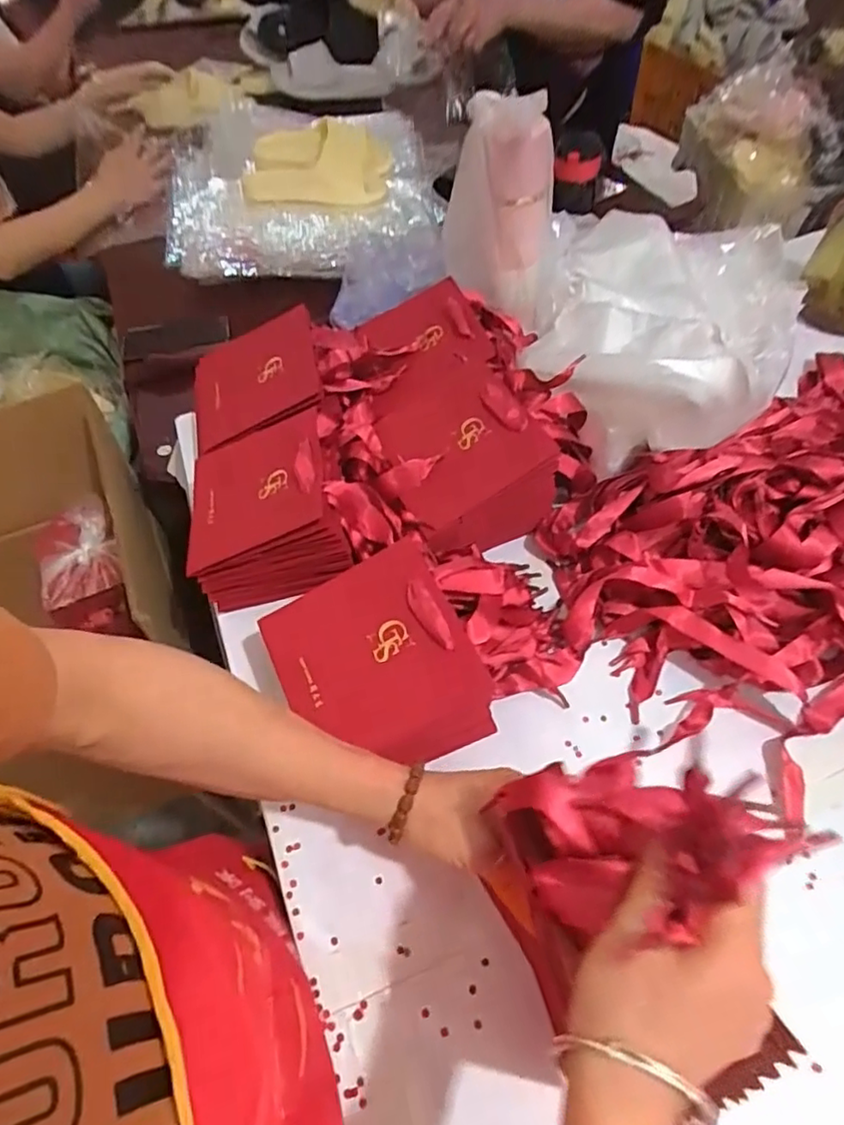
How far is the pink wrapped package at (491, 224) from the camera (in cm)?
63.4
